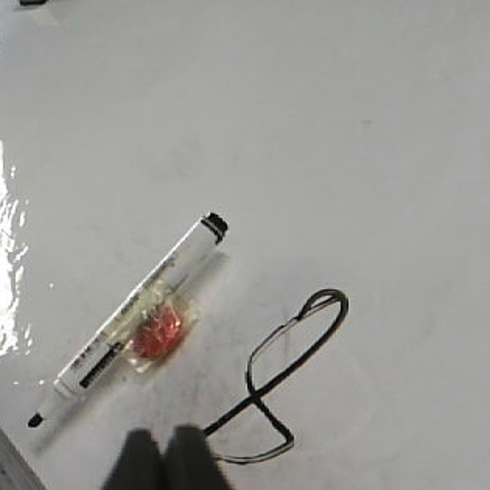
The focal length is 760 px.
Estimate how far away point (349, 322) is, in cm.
32.7
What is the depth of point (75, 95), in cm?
63.1
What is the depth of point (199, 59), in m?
0.550
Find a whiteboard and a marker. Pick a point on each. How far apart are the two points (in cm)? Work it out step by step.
Whiteboard: pixel (406, 105), depth ≈ 39.6 cm
Marker: pixel (195, 246), depth ≈ 38.1 cm
Offset across the image ≈ 13.2 cm
Depth offset = 39.6 − 38.1 = 1.5 cm
Total distance = √(offset across the image² + depth offset²) = √(13.2² + 1.5²) = 13.3 cm
